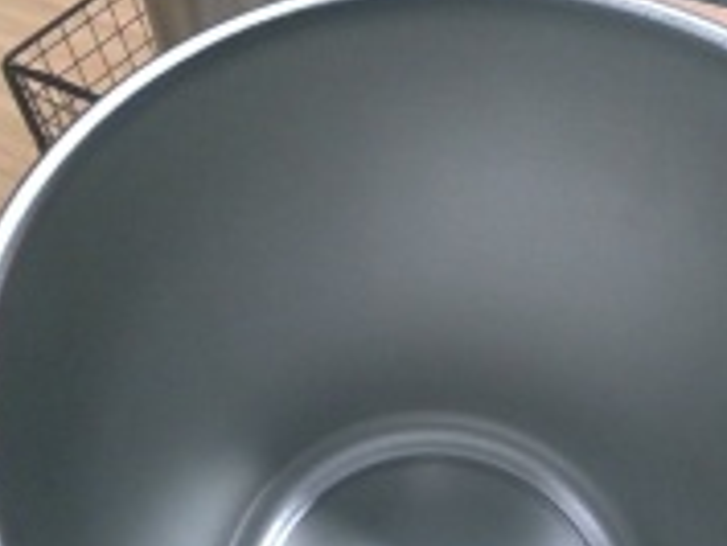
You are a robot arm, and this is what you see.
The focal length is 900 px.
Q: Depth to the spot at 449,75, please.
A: About 3.6 inches from the camera.
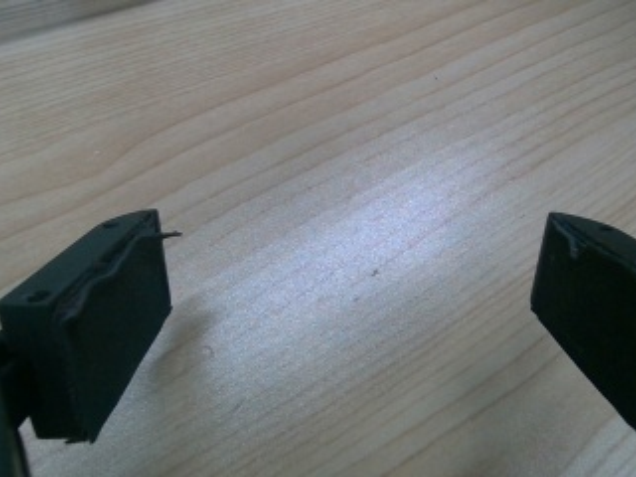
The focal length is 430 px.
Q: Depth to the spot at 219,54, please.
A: About 6.2 inches from the camera.
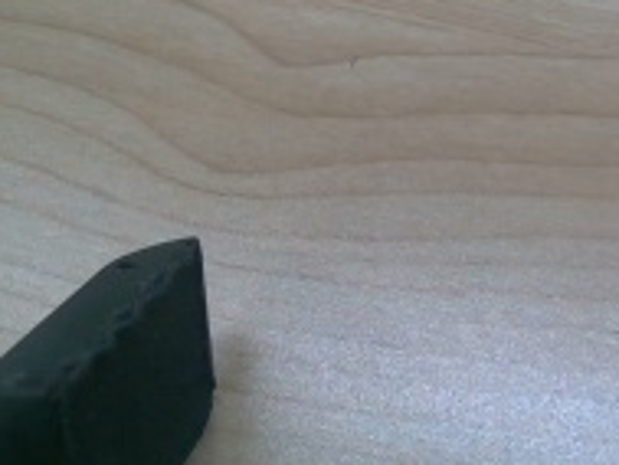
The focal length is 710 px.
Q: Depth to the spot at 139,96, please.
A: About 5.4 inches from the camera.
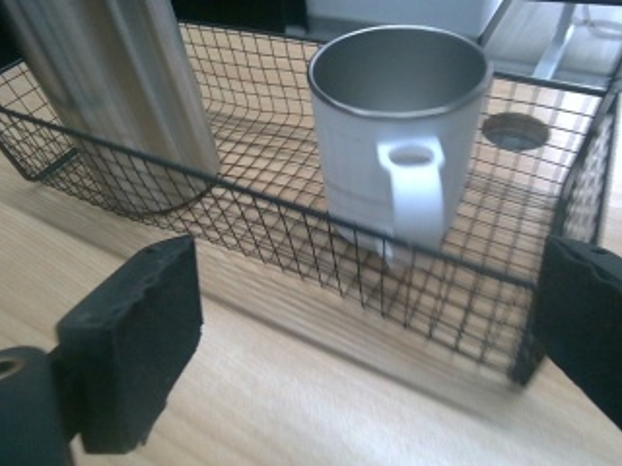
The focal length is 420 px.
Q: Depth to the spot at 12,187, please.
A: About 13.6 inches from the camera.
